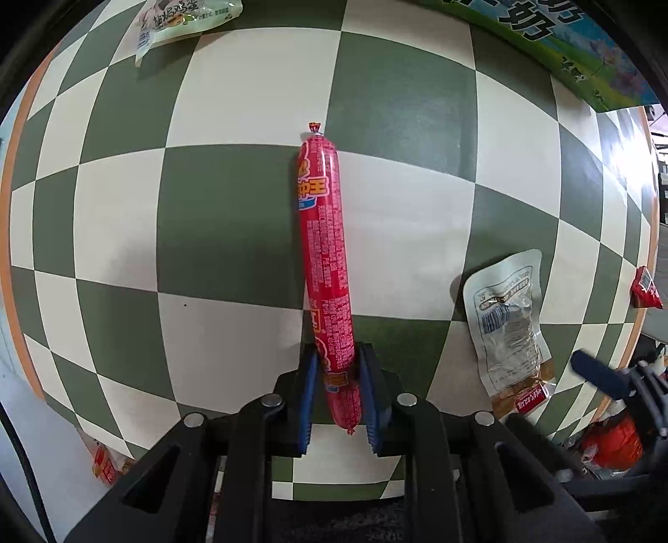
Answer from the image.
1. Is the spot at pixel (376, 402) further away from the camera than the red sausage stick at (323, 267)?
no
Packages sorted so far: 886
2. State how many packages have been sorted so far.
886 packages
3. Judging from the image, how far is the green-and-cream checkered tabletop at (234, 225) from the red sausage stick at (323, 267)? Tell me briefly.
Straight line: 45 mm.
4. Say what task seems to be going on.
Gripping a packaged snack stick
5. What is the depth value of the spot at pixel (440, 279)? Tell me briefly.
It's roughly 118 mm from the lens.
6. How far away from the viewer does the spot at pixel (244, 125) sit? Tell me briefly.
Looks like 92 mm.
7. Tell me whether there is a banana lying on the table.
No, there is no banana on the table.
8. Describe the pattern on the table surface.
It has a checkered pattern of dark green and off-white squares.
